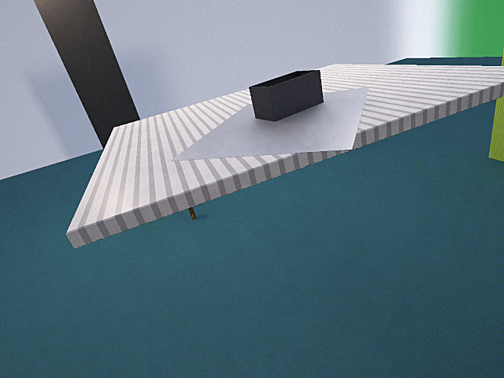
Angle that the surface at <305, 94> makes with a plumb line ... 0°
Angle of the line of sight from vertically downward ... 64°
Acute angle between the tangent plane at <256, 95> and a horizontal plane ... 90°
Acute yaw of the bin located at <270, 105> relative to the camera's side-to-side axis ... 32°
